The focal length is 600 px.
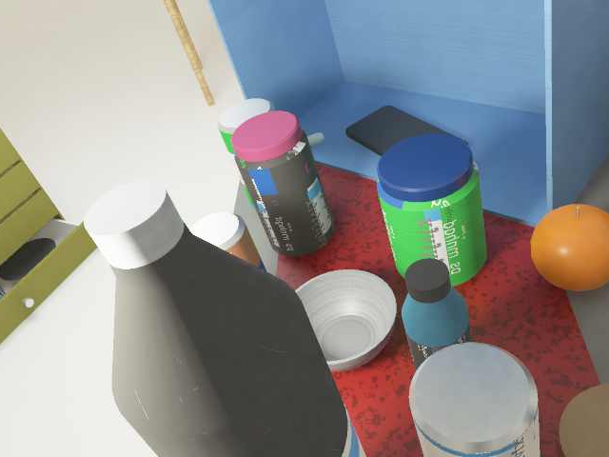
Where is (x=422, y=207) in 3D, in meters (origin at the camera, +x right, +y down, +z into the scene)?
(0.097, -0.018, 0.486)

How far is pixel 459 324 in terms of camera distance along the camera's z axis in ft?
1.34

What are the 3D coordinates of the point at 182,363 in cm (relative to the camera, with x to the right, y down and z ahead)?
(-4.5, 4.9, 22.0)

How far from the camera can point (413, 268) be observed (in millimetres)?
409

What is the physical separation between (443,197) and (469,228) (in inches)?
1.82

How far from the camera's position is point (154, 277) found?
0.696 feet

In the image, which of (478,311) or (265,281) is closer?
(265,281)

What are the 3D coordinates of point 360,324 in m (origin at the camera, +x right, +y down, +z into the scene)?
(0.051, 0.087, 0.542)

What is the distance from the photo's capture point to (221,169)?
1.98 m

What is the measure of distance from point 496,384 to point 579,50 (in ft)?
1.00

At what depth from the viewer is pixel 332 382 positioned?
284 millimetres

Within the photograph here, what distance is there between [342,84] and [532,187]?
377 millimetres

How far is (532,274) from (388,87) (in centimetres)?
40.7

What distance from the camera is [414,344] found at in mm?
427

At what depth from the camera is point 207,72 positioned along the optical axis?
8.575 feet

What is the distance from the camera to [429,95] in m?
0.80

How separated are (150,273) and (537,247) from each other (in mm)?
375

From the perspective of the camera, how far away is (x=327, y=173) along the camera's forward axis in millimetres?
740

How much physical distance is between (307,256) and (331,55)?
364 mm
